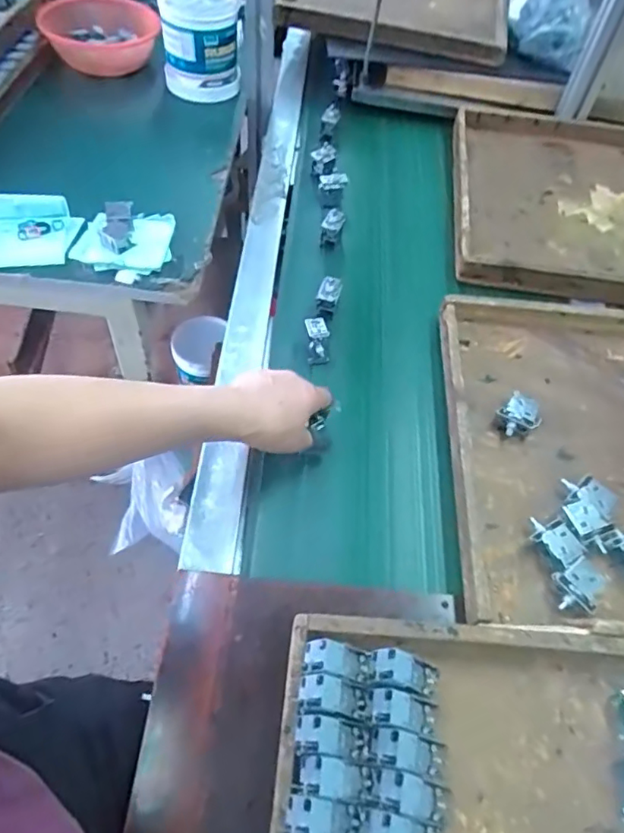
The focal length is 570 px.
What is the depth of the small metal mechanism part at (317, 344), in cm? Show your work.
Endpoints: (315, 317), (320, 365)
Physical size ≈ 5.6 cm
Apparent size = √((320 - 315)² + (365 - 317)²) = 48 px
Distance from the camera = focal length × physical size / apparent size = 570 × 5.6 / 48 = 66.5 cm
